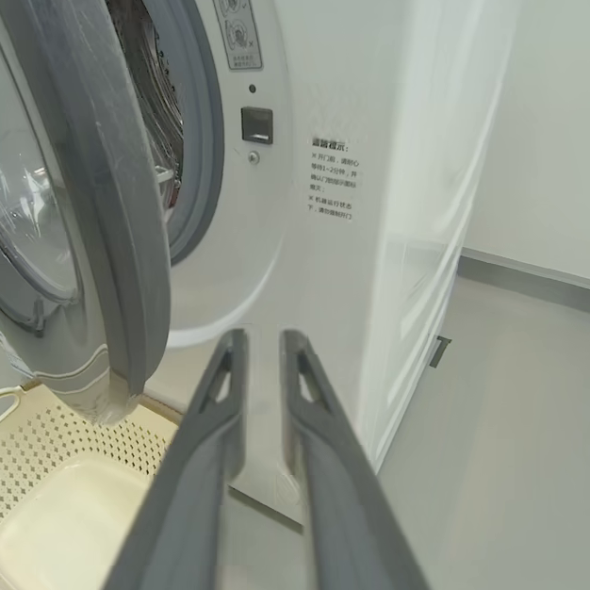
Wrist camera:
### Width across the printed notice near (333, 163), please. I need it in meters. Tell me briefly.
The printed notice near (333, 163) measures 0.029 meters across.

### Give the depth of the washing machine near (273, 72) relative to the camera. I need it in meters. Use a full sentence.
Seen from the camera, the washing machine near (273, 72) lies at a depth of 0.266 meters.

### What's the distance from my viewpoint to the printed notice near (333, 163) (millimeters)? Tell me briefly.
The printed notice near (333, 163) sits 271 millimeters from the camera.

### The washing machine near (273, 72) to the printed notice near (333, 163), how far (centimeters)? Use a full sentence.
The 3D distance between the washing machine near (273, 72) and the printed notice near (333, 163) comes to 6.3 centimeters.

